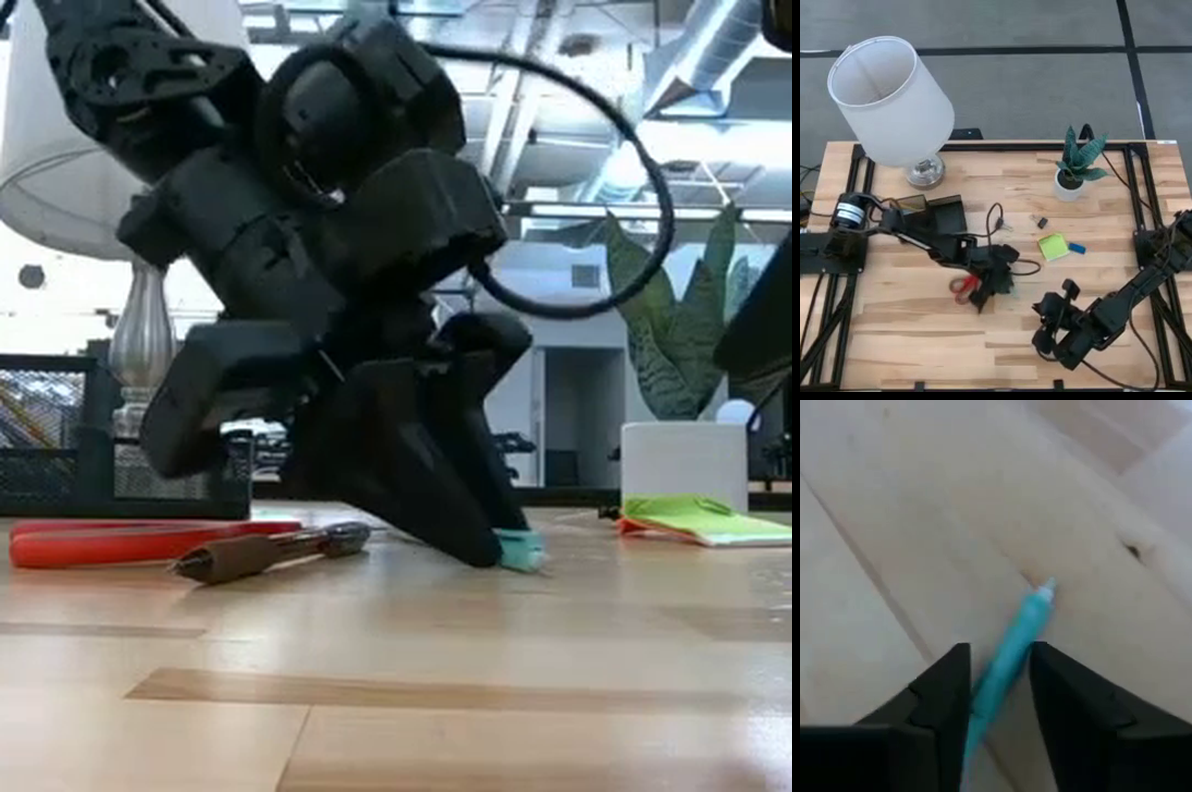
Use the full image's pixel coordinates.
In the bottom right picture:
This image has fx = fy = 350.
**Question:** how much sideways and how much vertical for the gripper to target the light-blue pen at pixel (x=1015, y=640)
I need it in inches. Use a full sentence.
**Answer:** In the plane perpendicular to the gripper's axis, the tool must move to align with the light-blue pen at pixel (x=1015, y=640) by 0.0 inches right and 0.7 inches up.

